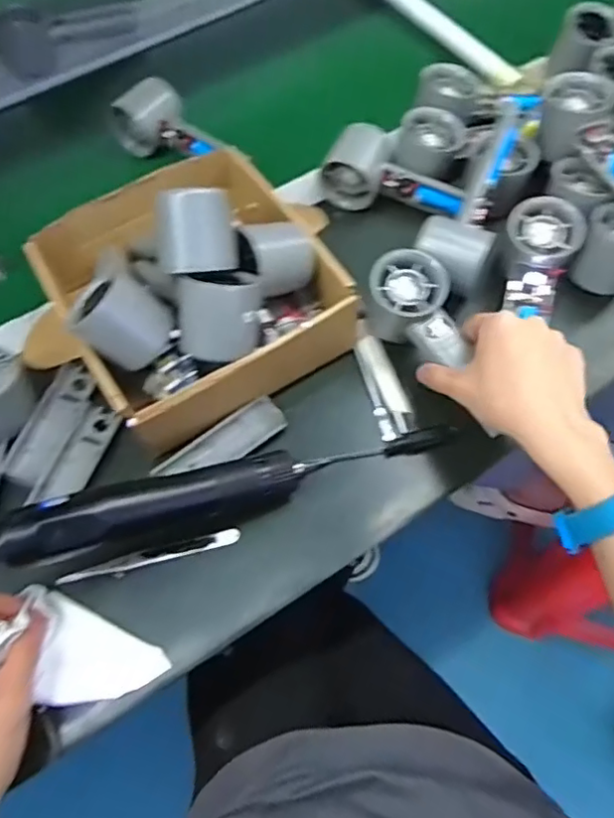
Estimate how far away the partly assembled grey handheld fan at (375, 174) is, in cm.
56.1
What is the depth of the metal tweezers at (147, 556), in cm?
43.5
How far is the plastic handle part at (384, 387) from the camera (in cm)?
49.5
